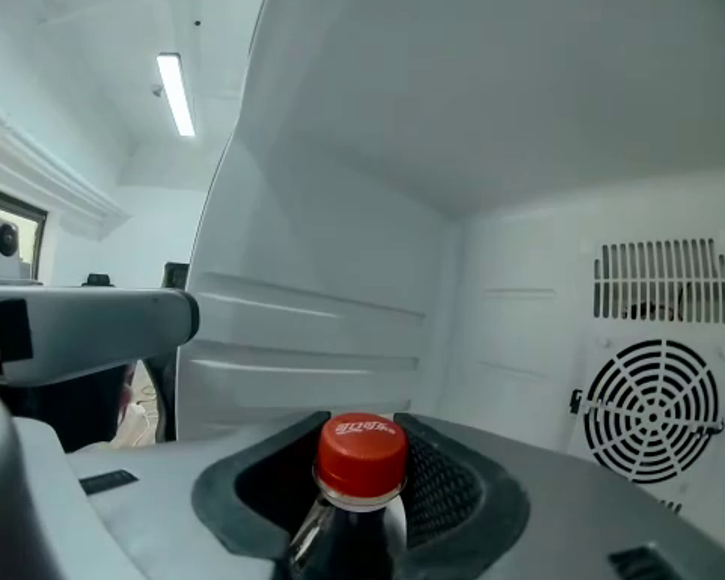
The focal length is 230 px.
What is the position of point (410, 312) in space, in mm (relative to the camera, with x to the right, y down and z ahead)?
(43, 20, 200)

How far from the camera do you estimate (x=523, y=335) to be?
14.5 cm

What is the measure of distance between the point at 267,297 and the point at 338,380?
83mm

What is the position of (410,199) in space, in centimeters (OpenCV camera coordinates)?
(4.1, -7.8, 18.7)

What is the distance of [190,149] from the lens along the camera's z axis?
2.857 meters

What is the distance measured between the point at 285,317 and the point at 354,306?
0.053 m

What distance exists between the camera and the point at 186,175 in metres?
2.887

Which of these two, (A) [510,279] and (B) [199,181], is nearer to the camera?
(A) [510,279]

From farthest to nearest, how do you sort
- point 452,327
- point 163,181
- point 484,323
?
point 163,181
point 452,327
point 484,323

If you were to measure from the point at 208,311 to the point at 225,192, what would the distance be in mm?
80

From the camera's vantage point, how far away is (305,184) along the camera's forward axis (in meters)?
0.155

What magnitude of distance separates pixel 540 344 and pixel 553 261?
6.0cm

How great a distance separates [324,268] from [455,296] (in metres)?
0.121

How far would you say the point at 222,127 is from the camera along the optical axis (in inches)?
101.06

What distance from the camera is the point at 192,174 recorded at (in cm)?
292.7

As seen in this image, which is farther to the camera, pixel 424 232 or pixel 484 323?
pixel 424 232

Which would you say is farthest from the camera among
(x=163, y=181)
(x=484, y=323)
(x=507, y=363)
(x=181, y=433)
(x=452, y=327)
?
(x=163, y=181)

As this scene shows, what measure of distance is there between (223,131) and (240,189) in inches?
153.44

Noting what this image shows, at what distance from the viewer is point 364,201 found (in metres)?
0.175

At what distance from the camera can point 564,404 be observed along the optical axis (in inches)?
4.35

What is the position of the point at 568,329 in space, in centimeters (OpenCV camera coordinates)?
(13.7, 2.4, 12.0)

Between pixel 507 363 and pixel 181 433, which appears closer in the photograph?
pixel 181 433

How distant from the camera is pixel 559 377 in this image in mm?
118
